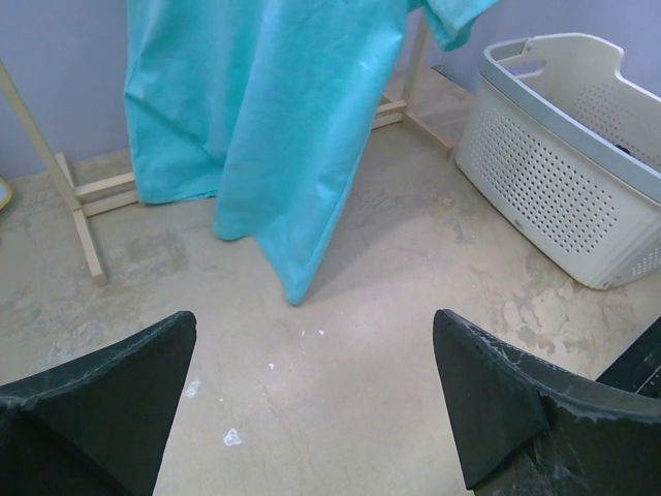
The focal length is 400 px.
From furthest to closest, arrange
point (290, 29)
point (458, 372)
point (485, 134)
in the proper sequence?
point (485, 134)
point (290, 29)
point (458, 372)

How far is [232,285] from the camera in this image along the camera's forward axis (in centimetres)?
51.8

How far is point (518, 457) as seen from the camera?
0.268ft

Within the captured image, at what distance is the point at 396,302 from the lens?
0.53 metres

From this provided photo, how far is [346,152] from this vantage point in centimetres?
41.5

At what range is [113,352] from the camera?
10.0 cm

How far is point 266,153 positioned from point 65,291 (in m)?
0.30

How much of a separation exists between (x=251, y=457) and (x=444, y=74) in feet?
3.16

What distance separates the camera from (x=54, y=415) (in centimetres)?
7.2

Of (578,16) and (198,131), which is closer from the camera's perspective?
(198,131)

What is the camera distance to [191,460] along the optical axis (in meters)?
0.39

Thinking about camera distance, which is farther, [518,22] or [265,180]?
[518,22]

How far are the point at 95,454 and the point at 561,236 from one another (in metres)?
0.60

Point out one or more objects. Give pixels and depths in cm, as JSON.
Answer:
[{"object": "laundry basket", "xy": [578, 124], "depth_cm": 47.2}]

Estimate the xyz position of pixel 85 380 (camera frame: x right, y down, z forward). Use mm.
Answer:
(-52, 27, 83)

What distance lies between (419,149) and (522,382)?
0.71 metres

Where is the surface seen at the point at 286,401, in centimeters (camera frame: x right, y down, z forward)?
(-5.3, 16.1, 43.1)

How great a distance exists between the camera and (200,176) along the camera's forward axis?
607 millimetres
